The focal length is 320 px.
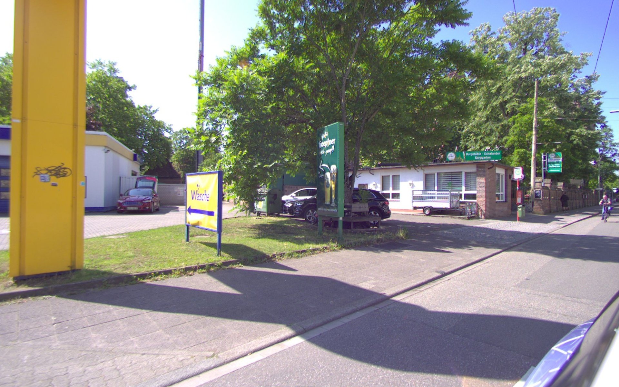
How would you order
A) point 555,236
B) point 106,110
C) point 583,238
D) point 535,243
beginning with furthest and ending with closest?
point 106,110 > point 555,236 > point 583,238 > point 535,243

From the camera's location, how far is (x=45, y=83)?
15.8ft

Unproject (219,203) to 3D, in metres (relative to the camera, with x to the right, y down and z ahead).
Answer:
(-1.74, 0.28, 6.50)

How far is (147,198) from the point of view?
1841 centimetres

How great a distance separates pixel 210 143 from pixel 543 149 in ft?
105

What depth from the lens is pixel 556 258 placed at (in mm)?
7705

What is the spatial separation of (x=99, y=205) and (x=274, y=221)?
11629 millimetres

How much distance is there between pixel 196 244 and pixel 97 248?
2.01m

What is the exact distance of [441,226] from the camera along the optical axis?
1435 cm

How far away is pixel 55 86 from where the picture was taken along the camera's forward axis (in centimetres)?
491

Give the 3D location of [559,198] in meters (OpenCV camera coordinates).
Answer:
(23.62, 0.81, 29.80)

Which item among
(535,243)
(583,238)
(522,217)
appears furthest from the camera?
(522,217)

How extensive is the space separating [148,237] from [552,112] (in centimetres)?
3796

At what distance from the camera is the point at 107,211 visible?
63.3 feet

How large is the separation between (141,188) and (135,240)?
13218 mm

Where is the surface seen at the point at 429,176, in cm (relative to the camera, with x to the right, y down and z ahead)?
(867, -88, 2229)

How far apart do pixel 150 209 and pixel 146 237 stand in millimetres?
11184

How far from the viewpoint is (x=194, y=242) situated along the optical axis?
773 centimetres

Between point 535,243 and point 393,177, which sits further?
point 393,177

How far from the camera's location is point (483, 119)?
38917 millimetres

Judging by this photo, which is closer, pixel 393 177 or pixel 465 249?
pixel 465 249

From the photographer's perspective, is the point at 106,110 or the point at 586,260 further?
the point at 106,110

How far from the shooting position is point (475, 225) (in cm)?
1534
